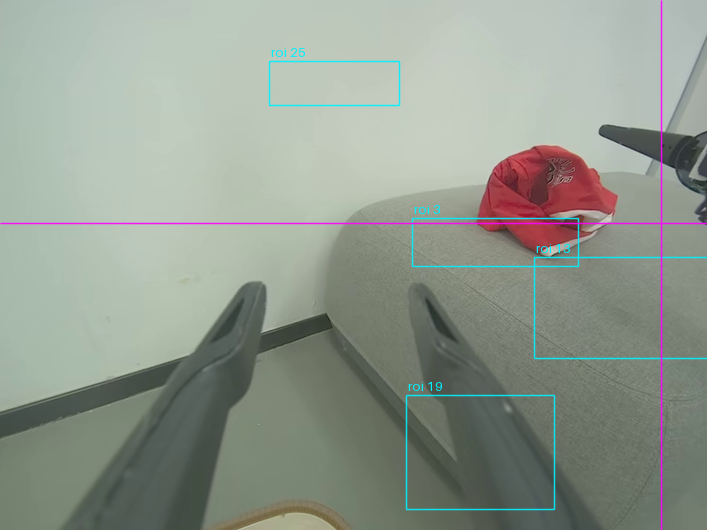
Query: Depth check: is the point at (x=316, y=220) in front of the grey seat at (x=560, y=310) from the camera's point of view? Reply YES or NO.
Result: NO.
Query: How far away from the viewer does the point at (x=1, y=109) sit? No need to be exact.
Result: 374 mm.
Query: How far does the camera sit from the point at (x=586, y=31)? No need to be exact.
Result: 848 mm.
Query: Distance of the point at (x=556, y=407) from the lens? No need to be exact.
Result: 360 mm.
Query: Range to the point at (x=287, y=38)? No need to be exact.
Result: 516 mm.
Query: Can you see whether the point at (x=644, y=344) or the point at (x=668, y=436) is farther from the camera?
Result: The point at (x=644, y=344).
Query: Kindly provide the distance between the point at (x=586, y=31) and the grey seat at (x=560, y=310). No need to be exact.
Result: 805 mm.
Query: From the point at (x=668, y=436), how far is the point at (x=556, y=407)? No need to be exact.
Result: 91 mm.
